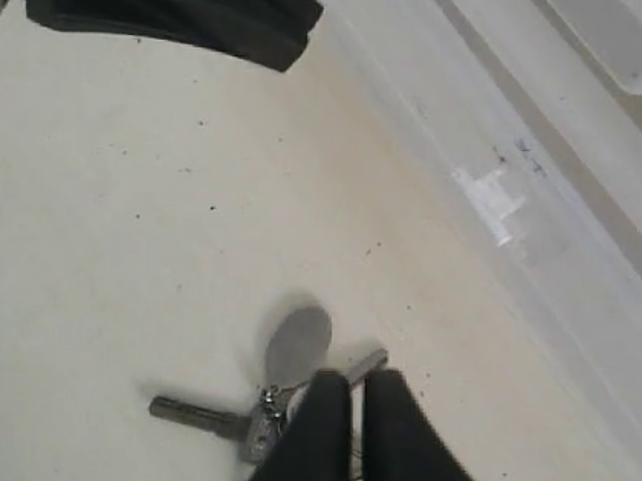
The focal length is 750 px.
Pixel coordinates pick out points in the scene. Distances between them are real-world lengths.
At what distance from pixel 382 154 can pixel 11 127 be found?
17.4 centimetres

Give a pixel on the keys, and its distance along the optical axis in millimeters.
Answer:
(266, 408), 326 millimeters

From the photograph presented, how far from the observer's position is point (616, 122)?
9.40 inches

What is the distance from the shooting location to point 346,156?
1.208 ft

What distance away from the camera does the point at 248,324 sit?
1.110 ft

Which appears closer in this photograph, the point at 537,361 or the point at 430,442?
the point at 430,442

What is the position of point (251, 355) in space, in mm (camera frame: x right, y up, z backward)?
(-30, -50, -334)

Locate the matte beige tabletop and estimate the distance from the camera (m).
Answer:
(66, 238), 0.345 m

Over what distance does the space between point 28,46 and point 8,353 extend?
14.9 centimetres

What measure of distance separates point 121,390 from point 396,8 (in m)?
0.202

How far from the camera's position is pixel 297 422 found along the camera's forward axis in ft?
0.322

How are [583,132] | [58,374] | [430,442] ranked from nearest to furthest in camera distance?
[430,442]
[583,132]
[58,374]

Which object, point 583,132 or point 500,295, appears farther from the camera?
point 500,295

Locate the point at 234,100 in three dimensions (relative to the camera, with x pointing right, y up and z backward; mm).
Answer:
(-43, 70, -374)

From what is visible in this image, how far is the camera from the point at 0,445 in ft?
1.033

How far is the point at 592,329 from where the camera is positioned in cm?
33.4

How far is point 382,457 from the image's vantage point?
0.090m

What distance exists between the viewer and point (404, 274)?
1.152 feet

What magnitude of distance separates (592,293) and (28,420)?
23.9 centimetres
